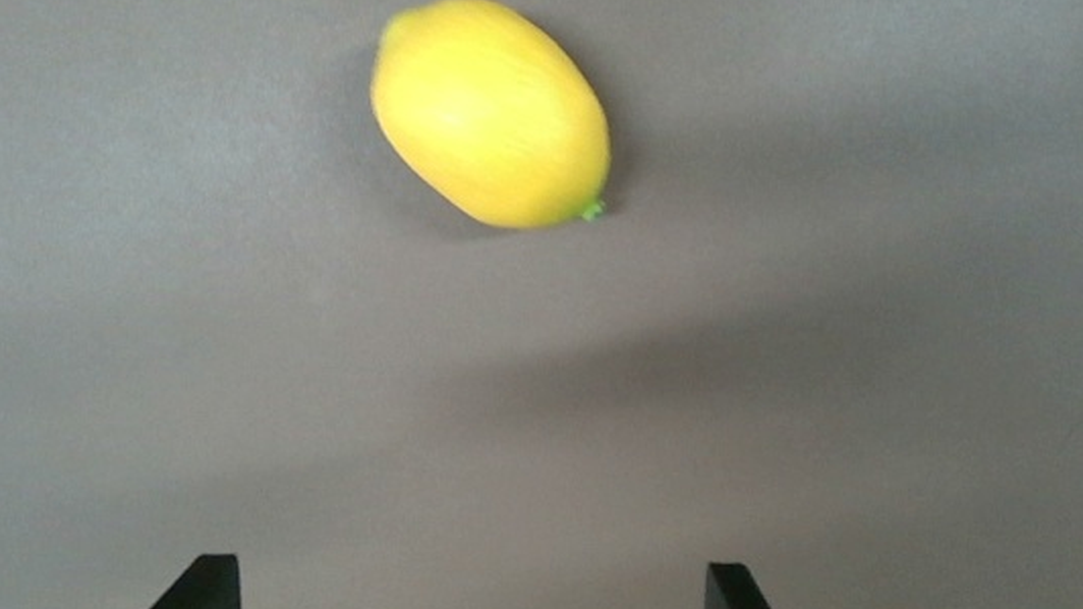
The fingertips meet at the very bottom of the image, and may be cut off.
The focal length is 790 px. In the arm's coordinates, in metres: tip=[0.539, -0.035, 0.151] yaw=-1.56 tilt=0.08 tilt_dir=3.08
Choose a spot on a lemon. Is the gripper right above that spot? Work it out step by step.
Lemon: pixel (483, 104)
Where the gripper would land: (500, 393)
Offset right in the picture ≈ -0.001 m
Offset up in the picture ≈ 0.108 m
Picture right, in the arm's axes = (cos(yaw), sin(yaw)) = (cos(-1.56), sin(-1.56)) = (0.011, -1.000)
Picture up, in the arm's axes = (-sin(yaw), cos(yaw)) = (1.000, 0.011)
Move = offset right * picture right + offset up * picture up = -0.001 * (0.011, -1.000) + 0.108 * (1.000, 0.011) = (0.108, 0.002) m
Target = tip + move = (0.539, -0.035) + (0.108, 0.002) = (0.647, -0.033) m
Length of the move = sqrt(0.108^2 + 0.002^2) = 0.108 m
Lined up (within 0.02 m)? 0.108 >= 0.02, so no
